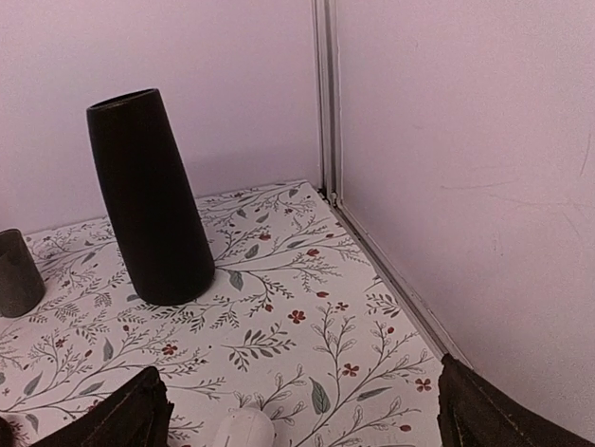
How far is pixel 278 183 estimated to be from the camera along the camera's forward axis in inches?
22.53

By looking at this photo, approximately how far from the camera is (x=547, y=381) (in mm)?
174

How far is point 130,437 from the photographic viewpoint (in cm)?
7.1

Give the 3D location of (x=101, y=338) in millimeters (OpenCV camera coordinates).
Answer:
(-203, 119, 279)

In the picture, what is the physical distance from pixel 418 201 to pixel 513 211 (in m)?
0.136

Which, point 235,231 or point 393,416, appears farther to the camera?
point 235,231

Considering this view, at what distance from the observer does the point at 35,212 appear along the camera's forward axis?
1.548 feet

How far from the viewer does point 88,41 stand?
1.229ft

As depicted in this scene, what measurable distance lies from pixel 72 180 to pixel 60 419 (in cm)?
41.5

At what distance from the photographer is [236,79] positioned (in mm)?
472

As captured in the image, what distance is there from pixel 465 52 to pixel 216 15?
0.375m

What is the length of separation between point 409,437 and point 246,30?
1.774ft

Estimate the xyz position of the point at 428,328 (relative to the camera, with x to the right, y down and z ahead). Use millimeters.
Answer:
(130, 104, 291)

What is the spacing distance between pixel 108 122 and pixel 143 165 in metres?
0.049

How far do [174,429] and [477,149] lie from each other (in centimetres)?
32.6

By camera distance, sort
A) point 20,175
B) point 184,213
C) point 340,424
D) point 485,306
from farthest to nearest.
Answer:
point 20,175, point 184,213, point 485,306, point 340,424

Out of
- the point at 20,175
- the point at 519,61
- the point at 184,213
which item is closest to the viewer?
the point at 519,61

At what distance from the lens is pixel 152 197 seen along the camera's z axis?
0.264m

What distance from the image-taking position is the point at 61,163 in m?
0.450

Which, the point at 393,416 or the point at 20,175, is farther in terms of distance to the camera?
the point at 20,175

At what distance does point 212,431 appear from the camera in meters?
0.202

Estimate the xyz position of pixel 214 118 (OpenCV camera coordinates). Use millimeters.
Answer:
(-134, -170, 493)

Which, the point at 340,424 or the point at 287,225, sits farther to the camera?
the point at 287,225
